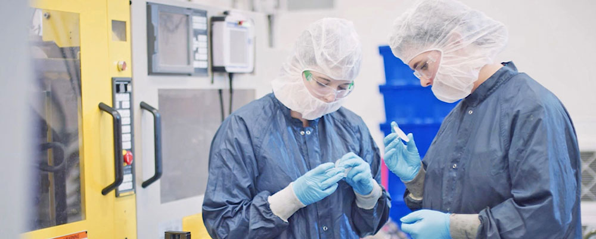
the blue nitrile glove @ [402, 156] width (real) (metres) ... 0.1
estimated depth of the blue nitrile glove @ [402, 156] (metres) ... 2.0
